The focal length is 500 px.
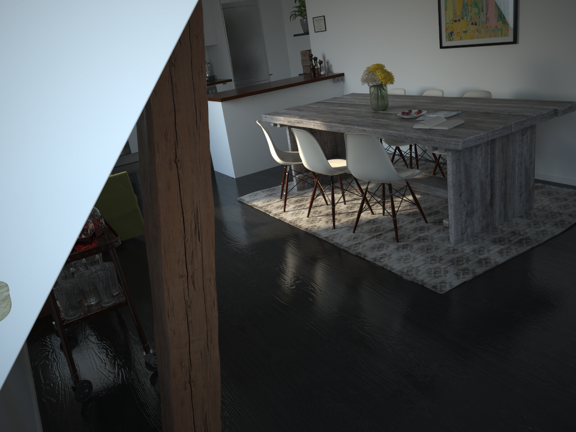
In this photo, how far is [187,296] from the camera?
137 cm

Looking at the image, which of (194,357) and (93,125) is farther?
(194,357)

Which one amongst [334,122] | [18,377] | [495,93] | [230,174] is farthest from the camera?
[230,174]

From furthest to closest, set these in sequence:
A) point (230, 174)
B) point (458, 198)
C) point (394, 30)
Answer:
point (230, 174) → point (394, 30) → point (458, 198)

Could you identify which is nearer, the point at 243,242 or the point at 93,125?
the point at 93,125

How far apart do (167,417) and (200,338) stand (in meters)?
0.29

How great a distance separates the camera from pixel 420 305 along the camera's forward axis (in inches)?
107

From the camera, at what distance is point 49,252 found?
0.65 m

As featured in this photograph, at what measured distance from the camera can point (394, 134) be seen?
10.7ft

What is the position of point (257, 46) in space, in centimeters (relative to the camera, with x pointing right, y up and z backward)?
(-49, 269, -793)

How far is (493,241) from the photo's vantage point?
10.8ft

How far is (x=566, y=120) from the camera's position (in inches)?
155

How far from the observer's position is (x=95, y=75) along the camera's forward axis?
2.06 ft

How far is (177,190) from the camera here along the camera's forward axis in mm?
1286

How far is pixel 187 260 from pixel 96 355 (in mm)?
1686

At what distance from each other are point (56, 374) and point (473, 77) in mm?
4077

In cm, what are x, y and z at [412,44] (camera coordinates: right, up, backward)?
(126, 174, -506)

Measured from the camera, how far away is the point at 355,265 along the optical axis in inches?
128

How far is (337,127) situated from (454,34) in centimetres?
171

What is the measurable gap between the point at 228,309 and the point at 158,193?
181 cm

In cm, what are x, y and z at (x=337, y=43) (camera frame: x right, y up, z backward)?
(61, 210, -607)

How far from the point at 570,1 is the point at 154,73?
3.98m
